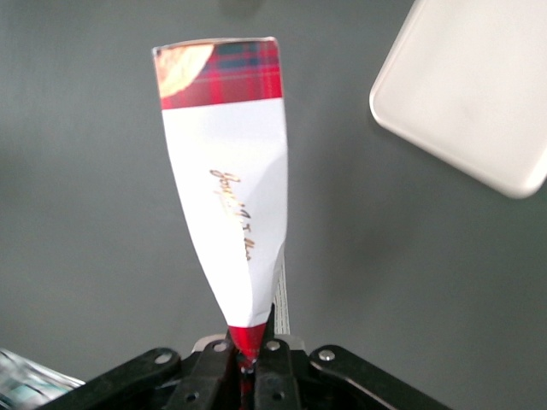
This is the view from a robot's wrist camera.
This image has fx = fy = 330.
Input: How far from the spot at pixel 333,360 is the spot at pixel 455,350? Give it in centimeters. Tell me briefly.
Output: It comes to 51.0 centimeters.
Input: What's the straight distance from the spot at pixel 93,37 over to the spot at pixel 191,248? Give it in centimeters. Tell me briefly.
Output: 31.7 centimeters
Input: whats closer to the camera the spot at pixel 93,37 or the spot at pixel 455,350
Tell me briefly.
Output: The spot at pixel 93,37 is nearer.
